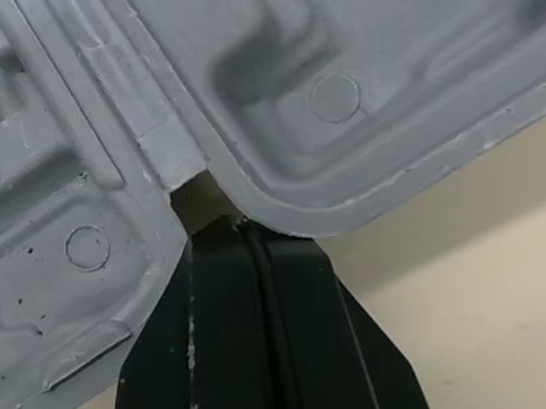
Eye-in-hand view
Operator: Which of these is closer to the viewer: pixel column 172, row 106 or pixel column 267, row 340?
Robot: pixel column 267, row 340
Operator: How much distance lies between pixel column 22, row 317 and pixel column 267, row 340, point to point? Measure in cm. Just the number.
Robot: 5.2
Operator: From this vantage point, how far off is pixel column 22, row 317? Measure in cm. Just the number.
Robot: 9.9
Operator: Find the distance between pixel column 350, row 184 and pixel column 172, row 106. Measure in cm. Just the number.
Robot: 3.0
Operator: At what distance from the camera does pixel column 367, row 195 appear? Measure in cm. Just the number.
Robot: 8.6
